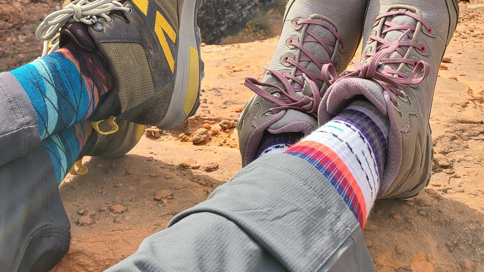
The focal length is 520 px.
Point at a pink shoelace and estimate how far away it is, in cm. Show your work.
Pixel: (379, 59)
Edges: (330, 84), (431, 32)
Apparent size = sqrt((431 - 330)^2 + (84 - 32)^2) = 114 px
Physical size ≈ 11.1 cm
Distance = focal length * physical size / apparent size = 520 * 11.1 / 114 = 50.6 cm
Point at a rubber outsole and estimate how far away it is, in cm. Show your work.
Pixel: (426, 169)
Edges: (410, 198), (429, 124)
Apparent size = sqrt((429 - 410)^2 + (198 - 124)^2) = 76 px
Physical size ≈ 7.7 cm
Distance = focal length * physical size / apparent size = 520 * 7.7 / 76 = 52.7 cm
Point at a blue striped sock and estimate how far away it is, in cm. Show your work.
Pixel: (63, 87)
Edges: (33, 107), (103, 61)
Apparent size = sqrt((103 - 33)^2 + (107 - 61)^2) = 84 px
Physical size ≈ 8.1 cm
Distance = focal length * physical size / apparent size = 520 * 8.1 / 84 = 50.1 cm
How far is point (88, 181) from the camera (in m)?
0.617
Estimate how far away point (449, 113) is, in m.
0.706
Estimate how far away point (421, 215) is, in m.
0.528
